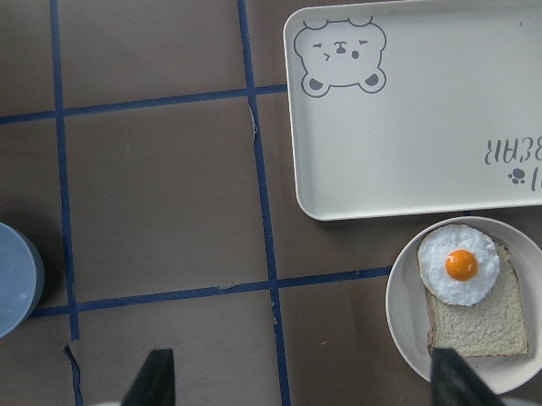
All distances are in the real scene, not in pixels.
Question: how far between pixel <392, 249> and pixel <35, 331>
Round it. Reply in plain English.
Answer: The distance of pixel <392, 249> from pixel <35, 331> is about 17 inches.

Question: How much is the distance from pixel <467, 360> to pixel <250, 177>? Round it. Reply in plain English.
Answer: Pixel <250, 177> lies at a distance from pixel <467, 360> of about 13 inches.

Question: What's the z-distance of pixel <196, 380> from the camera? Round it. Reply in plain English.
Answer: The scene depth at pixel <196, 380> is 19 inches.

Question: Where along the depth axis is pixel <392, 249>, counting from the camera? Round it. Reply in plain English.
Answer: Pixel <392, 249> lies at roughly 20 inches from the camera.

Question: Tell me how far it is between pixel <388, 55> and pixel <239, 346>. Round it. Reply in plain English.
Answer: The estimated distance from pixel <239, 346> to pixel <388, 55> is 16 inches.

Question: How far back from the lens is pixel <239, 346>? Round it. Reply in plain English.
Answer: From the lens, pixel <239, 346> is about 19 inches away.

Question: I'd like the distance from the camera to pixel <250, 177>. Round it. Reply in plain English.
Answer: The depth of pixel <250, 177> is 20 inches.

